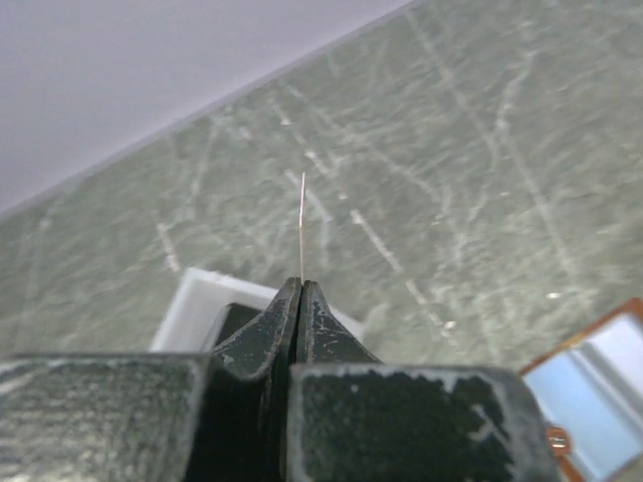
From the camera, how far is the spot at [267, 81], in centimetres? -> 61.3 centimetres
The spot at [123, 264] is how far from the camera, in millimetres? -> 502 millimetres
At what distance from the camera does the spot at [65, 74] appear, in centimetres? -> 48.2 centimetres
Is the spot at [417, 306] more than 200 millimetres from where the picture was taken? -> yes
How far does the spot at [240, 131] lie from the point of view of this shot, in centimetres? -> 57.5 centimetres
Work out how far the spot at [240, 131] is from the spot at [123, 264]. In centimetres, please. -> 24.6 centimetres
